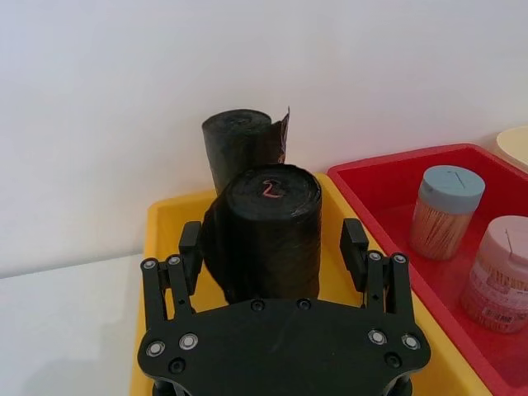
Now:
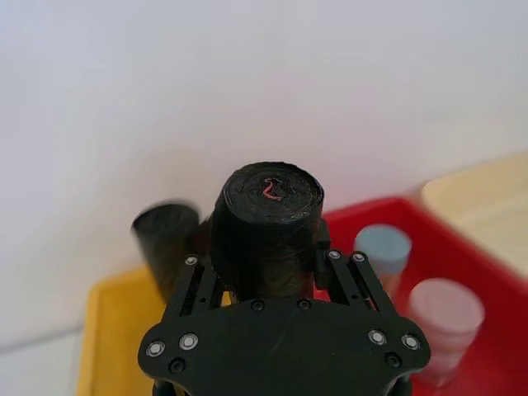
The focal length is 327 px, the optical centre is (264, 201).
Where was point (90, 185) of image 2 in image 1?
[156, 98]
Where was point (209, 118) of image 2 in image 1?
[279, 33]
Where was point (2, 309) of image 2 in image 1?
[69, 220]
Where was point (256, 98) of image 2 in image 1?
[330, 14]
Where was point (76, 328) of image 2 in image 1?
[132, 250]
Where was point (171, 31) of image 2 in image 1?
out of view
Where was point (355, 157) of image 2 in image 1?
[426, 93]
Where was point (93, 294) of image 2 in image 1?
[153, 211]
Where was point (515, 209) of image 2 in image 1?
out of view
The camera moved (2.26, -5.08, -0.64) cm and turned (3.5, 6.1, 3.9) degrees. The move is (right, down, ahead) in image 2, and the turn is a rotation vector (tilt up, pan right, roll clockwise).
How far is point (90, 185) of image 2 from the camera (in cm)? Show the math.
Same point in image 1: (156, 98)
Lens distortion: small
Without the rotation = (156, 98) rotated by (-3.5, -6.1, -3.9) degrees = (112, 125)
Disparity in y = 125 − 185 = -60 px
Pixels from centre = 125 − 201 = -76 px
Depth = (focal length × move down − pixels from centre × move ahead) / disparity = (327 × (-5.08) − (-76) × (-0.64)) / (-60) = (-1661.16 − 48.64) / (-60) = -1709.8 / (-60) = 28.5 cm
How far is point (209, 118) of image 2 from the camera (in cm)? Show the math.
Same point in image 1: (279, 33)
Lens distortion: small
Without the rotation = (279, 33) rotated by (-3.5, -6.1, -3.9) degrees = (234, 58)
Disparity in y = 58 − 118 = -60 px
Pixels from centre = 58 − 201 = -143 px
Depth = (focal length × move down − pixels from centre × move ahead) / disparity = (327 × (-5.08) − (-143) × (-0.64)) / (-60) = (-1661.16 − 91.52) / (-60) = -1752.68 / (-60) = 29.2 cm
